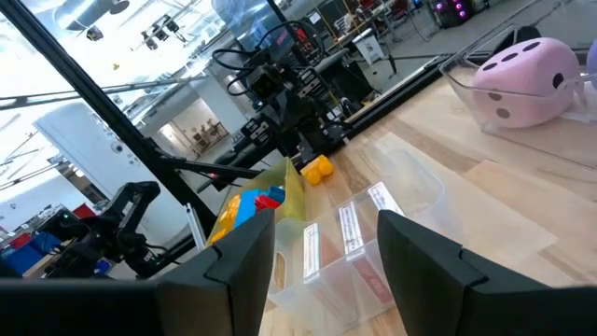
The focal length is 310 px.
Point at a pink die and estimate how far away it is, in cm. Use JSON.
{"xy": [532, 70], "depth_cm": 33.6}
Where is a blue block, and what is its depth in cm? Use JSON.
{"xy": [247, 205], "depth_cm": 59.8}
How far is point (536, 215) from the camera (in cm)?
27.4
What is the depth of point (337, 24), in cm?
449.8
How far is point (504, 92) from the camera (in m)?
0.36
